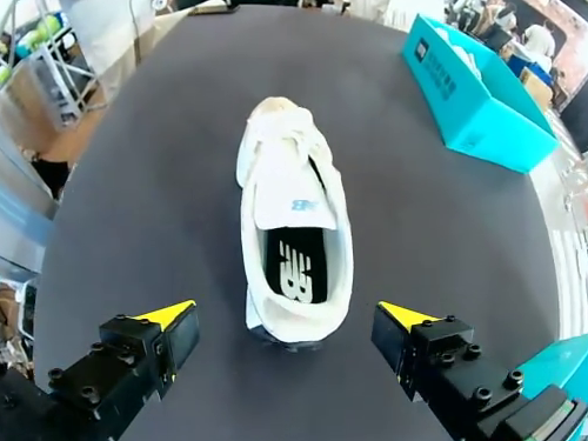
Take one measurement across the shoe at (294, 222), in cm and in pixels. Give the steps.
Actual size ≈ 8.6 cm
Edges: (241, 226), (348, 219)
Size in pixels = sqrt((348 - 241)^2 + (226 - 219)^2) = 107 px
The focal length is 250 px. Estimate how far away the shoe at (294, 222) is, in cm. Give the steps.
Distance = focal length * actual size / size in pixels = 250 * 8.6 / 107 = 20.1 cm
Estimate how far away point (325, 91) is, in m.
0.398
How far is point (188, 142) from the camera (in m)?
0.327
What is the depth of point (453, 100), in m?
0.339
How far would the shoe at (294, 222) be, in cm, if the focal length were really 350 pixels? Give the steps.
Distance = focal length * actual size / size in pixels = 350 * 8.6 / 107 = 28.1 cm
